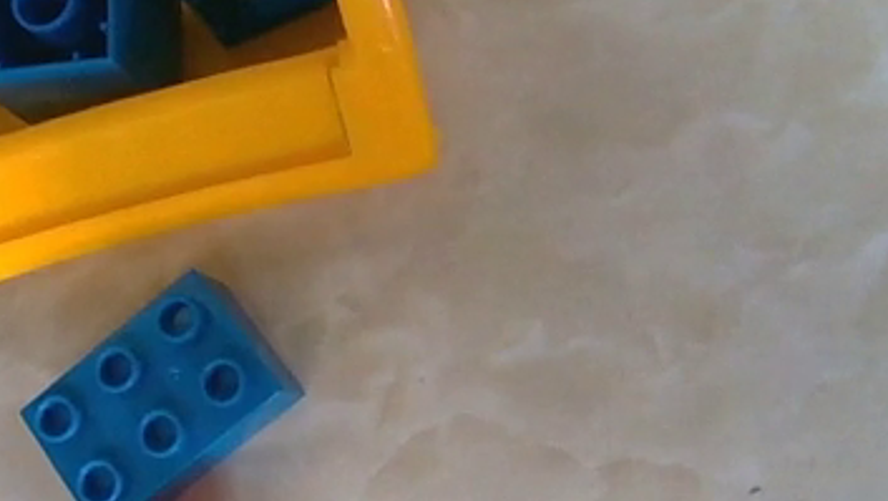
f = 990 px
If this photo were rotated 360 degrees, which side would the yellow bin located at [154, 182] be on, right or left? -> left
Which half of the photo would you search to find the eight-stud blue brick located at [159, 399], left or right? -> left
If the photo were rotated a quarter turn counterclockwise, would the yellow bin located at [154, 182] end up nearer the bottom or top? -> bottom
